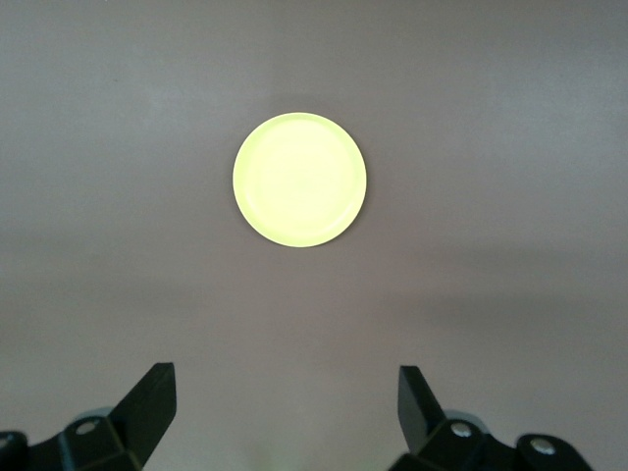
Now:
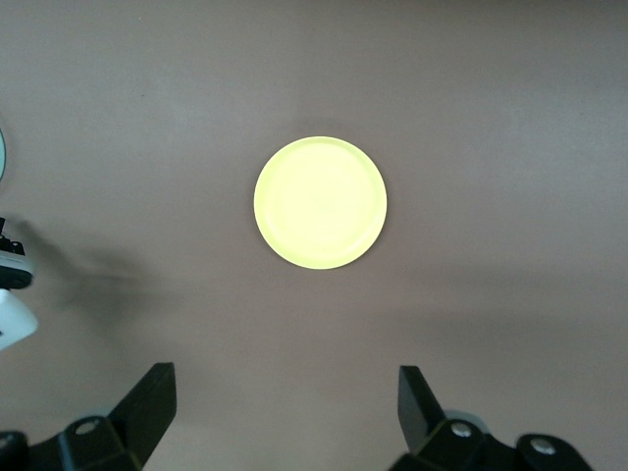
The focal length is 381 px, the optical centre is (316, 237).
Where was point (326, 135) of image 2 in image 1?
[302, 111]
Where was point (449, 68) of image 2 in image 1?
[424, 35]
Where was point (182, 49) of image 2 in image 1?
[151, 30]
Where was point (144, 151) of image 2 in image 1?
[121, 137]
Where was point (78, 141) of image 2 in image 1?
[55, 130]
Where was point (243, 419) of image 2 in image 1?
[237, 399]
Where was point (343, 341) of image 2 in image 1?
[331, 318]
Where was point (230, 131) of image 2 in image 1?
[205, 112]
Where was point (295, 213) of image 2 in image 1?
[276, 192]
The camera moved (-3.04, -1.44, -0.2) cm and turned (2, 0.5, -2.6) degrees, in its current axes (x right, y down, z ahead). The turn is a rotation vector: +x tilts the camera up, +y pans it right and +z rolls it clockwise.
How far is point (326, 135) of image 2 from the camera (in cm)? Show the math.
Match in image 1: (302, 111)
Lens distortion: small
With the camera's turn undone = (302, 111) rotated by (-2, -0.5, 2.6) degrees = (304, 125)
Disparity in x = 304 - 326 = -22 px
Pixels from centre = 304 - 316 = -12 px
Depth = (focal length × move right - pixels from centre × move ahead) / disparity = (381 × (-3.04) - (-12) × (-0.2)) / (-22) = (-1158.24 - 2.4) / (-22) = -1160.64 / (-22) = 52.8 cm
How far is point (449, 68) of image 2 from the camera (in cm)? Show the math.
Match in image 1: (424, 35)
Lens distortion: small
With the camera's turn undone = (424, 35) rotated by (-2, -0.5, 2.6) degrees = (427, 57)
Disparity in x = 427 - 449 = -22 px
Pixels from centre = 427 - 316 = 111 px
Depth = (focal length × move right - pixels from centre × move ahead) / disparity = (381 × (-3.04) - 111 × (-0.2)) / (-22) = (-1158.24 - (-22.2)) / (-22) = -1136.04 / (-22) = 51.6 cm
